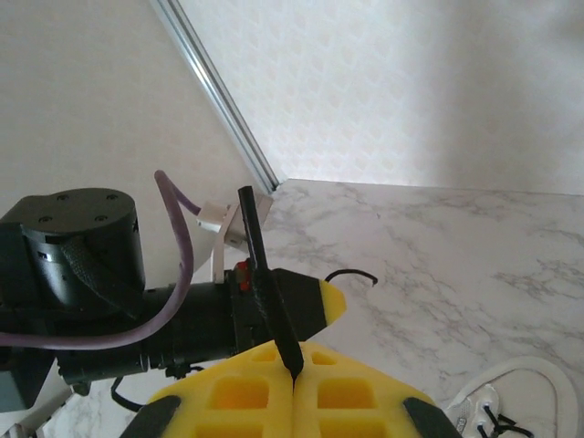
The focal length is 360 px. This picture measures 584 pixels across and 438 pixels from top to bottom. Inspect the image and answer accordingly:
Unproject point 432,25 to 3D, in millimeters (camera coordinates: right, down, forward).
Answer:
(181, -252, 456)

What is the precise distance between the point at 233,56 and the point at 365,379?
2.544ft

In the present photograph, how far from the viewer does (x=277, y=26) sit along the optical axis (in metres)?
0.612

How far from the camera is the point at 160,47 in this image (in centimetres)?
74.9

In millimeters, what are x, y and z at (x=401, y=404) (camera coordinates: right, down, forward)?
(19, 32, 62)

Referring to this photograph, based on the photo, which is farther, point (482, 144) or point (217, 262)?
point (482, 144)

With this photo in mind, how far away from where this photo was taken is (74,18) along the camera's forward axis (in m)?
0.634

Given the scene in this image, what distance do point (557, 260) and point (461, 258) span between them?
11.0cm

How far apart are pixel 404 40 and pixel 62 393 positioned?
865 millimetres

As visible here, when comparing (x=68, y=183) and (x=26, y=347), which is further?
(x=68, y=183)

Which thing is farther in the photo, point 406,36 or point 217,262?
point 406,36

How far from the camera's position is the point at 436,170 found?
2.017 feet

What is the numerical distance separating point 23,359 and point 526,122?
573 millimetres

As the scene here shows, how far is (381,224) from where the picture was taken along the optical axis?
0.630m

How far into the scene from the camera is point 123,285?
201 millimetres

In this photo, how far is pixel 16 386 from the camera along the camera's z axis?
19.9 cm

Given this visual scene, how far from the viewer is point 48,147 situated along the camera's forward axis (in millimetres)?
631

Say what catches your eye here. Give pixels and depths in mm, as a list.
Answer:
- shoe (525, 397): 302 mm
